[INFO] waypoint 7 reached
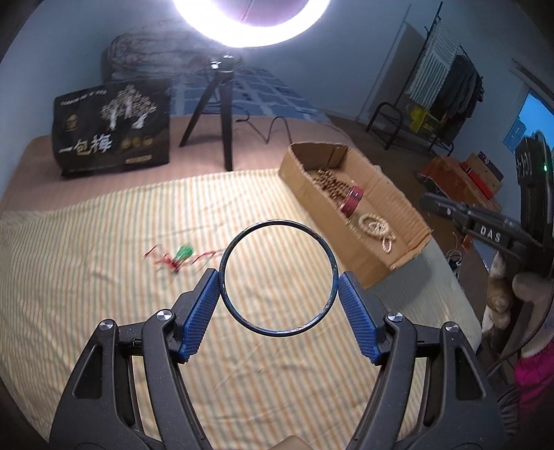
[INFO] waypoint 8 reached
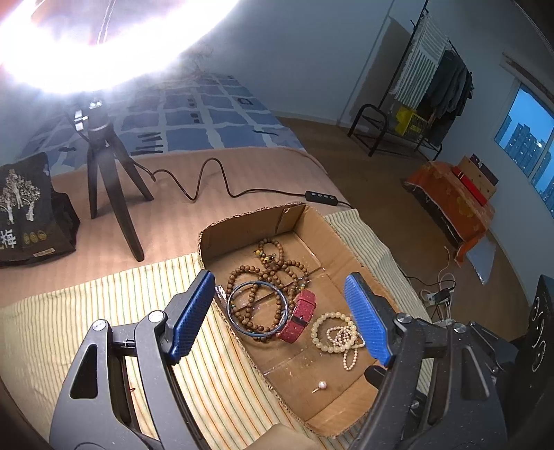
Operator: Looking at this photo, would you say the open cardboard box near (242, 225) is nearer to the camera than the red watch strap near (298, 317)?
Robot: No.
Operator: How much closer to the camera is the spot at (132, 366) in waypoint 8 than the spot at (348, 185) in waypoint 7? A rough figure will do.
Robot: 263 mm.
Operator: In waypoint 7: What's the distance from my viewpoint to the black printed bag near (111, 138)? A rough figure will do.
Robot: 253 mm.
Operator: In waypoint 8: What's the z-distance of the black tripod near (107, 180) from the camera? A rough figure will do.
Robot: 183 mm.
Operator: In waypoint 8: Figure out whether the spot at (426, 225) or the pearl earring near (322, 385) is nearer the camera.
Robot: The pearl earring near (322, 385).
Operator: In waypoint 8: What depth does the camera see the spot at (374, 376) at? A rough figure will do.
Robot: 109 mm.
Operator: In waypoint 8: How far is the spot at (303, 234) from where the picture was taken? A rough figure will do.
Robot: 327 mm.
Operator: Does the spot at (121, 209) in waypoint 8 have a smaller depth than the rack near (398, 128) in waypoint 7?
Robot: Yes.
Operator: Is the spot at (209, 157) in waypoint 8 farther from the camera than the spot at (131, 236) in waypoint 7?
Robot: Yes.
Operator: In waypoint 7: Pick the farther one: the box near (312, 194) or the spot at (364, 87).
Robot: The spot at (364, 87).
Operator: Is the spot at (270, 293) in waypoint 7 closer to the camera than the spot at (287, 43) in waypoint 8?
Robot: Yes.
